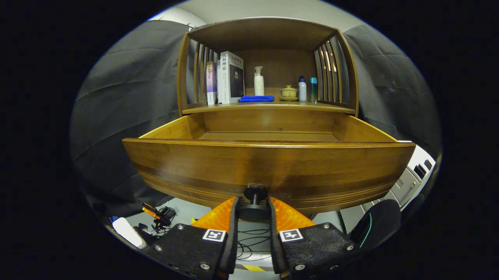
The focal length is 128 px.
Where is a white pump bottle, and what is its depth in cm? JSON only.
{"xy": [259, 81], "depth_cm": 49.4}
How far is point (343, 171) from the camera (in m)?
0.12
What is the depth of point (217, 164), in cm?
13.7
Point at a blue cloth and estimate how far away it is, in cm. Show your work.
Position in the image: (257, 98)
Edge pixels: (239, 98), (274, 98)
Span in the image = 274 − 239 = 35 px
Physical span ≈ 14.1 cm
Distance from the camera = focal length × physical span ÷ span in the image = 128 × 14.1 ÷ 35 = 51.6 cm
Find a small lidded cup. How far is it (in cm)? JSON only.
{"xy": [289, 92], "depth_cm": 48.3}
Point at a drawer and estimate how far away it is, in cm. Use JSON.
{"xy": [269, 167], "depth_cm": 12.8}
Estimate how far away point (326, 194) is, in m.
0.14
